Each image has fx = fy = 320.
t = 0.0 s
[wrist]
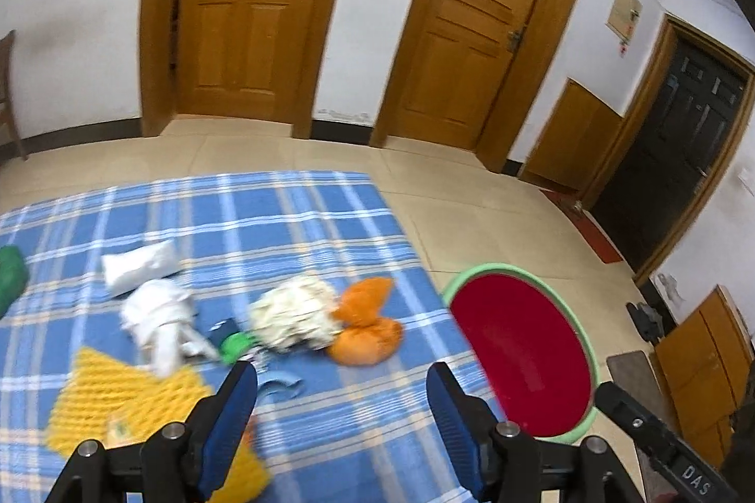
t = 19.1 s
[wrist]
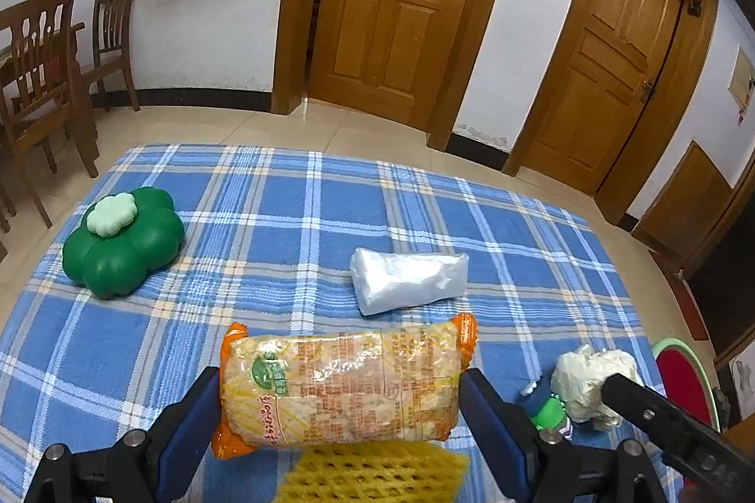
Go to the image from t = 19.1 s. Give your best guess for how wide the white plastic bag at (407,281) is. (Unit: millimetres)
That'd be about 32 millimeters.
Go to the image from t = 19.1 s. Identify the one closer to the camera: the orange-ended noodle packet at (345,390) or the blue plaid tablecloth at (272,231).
The orange-ended noodle packet is nearer.
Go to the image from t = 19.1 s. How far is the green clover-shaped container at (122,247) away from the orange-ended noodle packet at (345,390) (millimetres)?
Looks like 161 millimeters.
